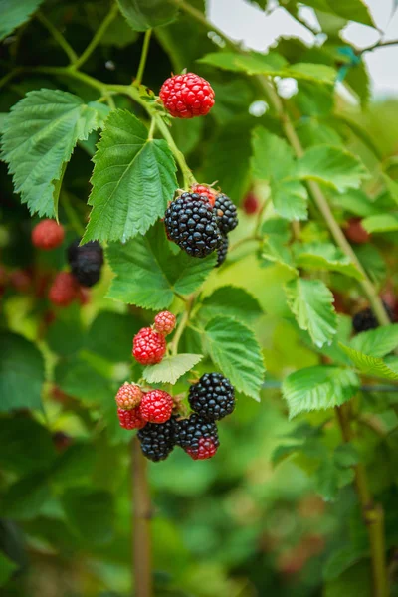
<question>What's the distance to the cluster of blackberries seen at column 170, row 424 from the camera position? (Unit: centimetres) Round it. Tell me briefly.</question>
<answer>Roughly 40 centimetres from the viewpoint.</answer>
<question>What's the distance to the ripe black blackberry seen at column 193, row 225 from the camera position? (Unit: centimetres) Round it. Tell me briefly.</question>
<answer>Roughly 37 centimetres from the viewpoint.</answer>
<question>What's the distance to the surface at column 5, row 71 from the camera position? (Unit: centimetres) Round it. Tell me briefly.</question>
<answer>Roughly 52 centimetres from the viewpoint.</answer>
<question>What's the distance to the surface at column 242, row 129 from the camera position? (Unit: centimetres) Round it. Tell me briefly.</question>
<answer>Roughly 55 centimetres from the viewpoint.</answer>
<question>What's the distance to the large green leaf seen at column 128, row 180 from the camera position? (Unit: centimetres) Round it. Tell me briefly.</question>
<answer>Roughly 40 centimetres from the viewpoint.</answer>
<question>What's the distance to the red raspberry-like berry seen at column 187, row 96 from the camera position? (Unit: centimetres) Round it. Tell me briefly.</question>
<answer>Roughly 38 centimetres from the viewpoint.</answer>
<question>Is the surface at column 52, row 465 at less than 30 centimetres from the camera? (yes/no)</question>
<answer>No</answer>
